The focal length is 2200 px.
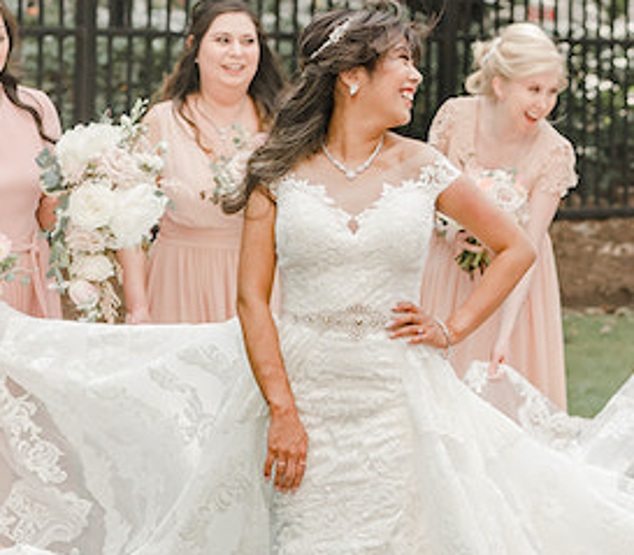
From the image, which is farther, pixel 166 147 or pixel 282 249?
pixel 166 147

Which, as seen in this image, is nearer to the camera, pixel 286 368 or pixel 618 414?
pixel 286 368

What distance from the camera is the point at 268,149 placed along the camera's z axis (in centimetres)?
523

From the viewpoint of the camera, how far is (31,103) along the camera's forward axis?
6.75 metres

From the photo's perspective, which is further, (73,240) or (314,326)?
(73,240)

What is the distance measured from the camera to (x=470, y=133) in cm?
747

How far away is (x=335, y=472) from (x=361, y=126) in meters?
0.82

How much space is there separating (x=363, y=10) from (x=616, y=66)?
1190cm

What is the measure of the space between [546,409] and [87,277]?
1547 mm

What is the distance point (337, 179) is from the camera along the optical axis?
521cm

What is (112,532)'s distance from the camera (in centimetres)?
586

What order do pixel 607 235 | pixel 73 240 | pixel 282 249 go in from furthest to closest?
pixel 607 235
pixel 73 240
pixel 282 249

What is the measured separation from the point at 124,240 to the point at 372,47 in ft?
4.88

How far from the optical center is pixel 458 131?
294 inches

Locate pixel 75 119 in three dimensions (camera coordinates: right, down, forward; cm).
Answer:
(-146, -96, 1343)

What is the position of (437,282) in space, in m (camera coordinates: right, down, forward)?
(0.42, 0.02, 7.60)

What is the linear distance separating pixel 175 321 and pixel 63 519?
4.08 ft

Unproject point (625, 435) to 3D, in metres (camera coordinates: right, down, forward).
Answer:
(0.92, 0.47, 6.53)

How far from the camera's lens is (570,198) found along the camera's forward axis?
1659cm

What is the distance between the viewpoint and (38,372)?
5.94 m

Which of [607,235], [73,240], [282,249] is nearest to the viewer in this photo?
[282,249]

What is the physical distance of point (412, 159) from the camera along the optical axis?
525 centimetres

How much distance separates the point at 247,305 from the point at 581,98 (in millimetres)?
11306
